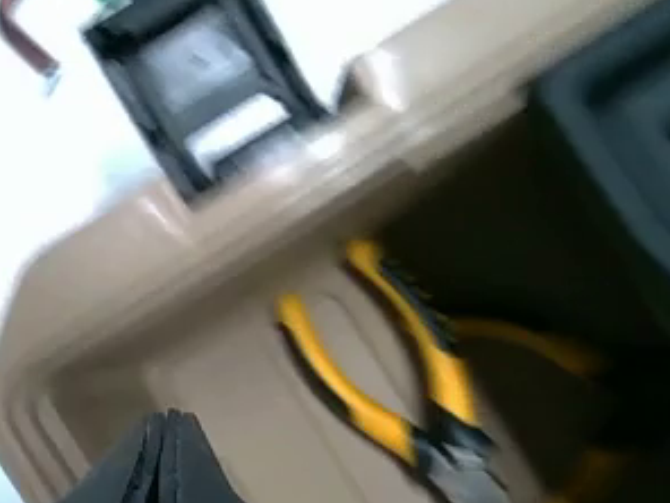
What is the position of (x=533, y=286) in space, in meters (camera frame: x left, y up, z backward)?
(-0.080, -0.015, -0.381)

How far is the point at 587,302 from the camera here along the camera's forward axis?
0.382 meters

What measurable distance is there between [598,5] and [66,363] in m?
0.152

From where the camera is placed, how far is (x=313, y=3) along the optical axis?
0.396m

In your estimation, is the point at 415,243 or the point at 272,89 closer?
the point at 272,89

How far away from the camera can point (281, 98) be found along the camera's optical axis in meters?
0.256

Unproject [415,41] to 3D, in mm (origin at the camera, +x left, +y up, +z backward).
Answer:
(-18, 49, -221)

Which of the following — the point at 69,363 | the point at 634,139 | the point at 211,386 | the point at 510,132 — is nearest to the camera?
the point at 69,363

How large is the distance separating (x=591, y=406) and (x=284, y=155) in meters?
0.221

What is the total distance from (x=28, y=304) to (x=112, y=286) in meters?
0.021

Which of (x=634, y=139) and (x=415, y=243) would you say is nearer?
(x=634, y=139)

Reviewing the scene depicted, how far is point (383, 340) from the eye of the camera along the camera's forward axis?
1.244ft

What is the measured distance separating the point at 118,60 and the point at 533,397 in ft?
0.747

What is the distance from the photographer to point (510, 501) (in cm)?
36.6

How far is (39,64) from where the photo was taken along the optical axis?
37.9cm

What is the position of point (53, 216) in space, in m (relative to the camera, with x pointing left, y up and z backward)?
(0.122, 0.016, -0.375)

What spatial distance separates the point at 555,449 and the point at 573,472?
1.2 centimetres

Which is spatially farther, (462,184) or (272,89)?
(462,184)

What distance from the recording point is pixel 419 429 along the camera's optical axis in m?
0.376

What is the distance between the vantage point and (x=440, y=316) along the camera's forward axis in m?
0.364

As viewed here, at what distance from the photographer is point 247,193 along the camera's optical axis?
8.35 inches

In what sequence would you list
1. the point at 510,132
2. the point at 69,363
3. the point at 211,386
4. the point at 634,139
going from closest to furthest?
the point at 69,363 < the point at 510,132 < the point at 634,139 < the point at 211,386

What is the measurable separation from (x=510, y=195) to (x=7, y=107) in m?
0.217
